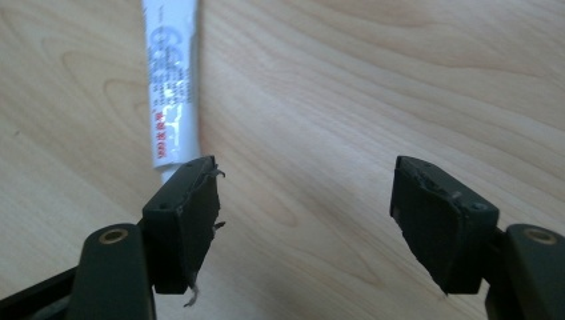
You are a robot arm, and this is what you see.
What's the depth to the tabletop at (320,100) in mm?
149
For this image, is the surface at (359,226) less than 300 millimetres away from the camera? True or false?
true
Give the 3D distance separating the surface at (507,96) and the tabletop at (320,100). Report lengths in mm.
96
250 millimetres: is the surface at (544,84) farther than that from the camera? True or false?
false
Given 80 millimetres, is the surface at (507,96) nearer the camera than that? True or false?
false
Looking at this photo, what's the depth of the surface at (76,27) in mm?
158
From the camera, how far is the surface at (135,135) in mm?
149
